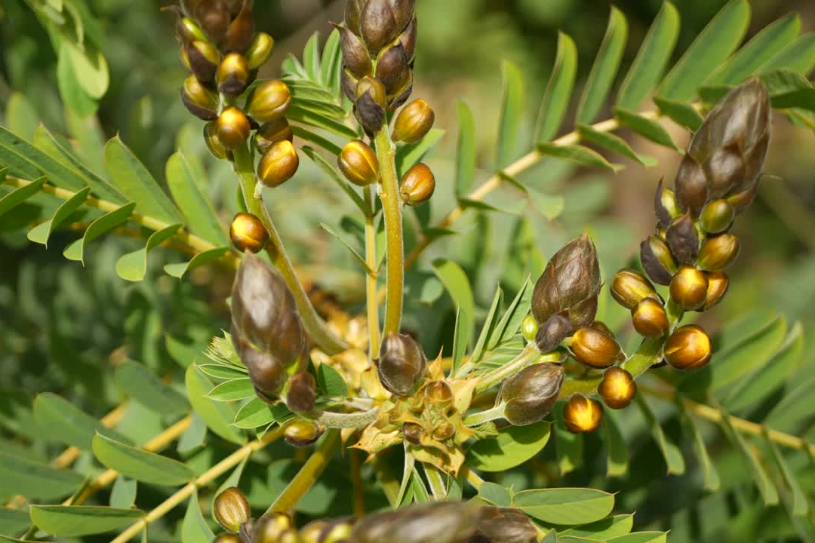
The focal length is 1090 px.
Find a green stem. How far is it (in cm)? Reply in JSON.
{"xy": [282, 257], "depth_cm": 42.3}
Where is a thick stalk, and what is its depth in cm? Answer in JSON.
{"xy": [390, 231], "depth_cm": 40.6}
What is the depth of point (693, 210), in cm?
36.6
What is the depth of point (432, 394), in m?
0.398
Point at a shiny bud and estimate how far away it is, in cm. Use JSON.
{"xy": [400, 363], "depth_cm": 37.7}
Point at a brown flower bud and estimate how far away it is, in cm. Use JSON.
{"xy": [531, 394], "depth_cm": 37.2}
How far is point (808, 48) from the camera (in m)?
0.485
